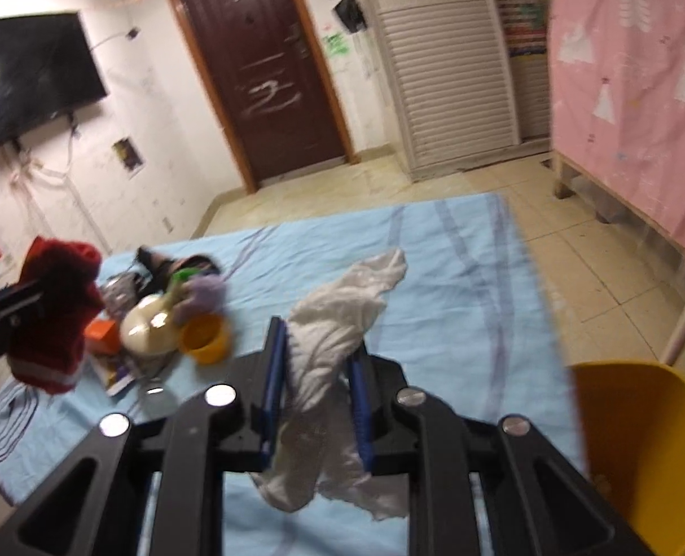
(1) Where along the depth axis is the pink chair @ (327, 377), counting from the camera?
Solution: I can't answer that: there isn't a pink chair in the photo.
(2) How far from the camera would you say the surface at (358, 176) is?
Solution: 235.2 centimeters
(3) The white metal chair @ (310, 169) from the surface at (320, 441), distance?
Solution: I don't see the white metal chair anywhere in the frame.
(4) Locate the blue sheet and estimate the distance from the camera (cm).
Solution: (448, 255), 27.4 centimeters
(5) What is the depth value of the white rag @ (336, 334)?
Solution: 10.4 centimeters
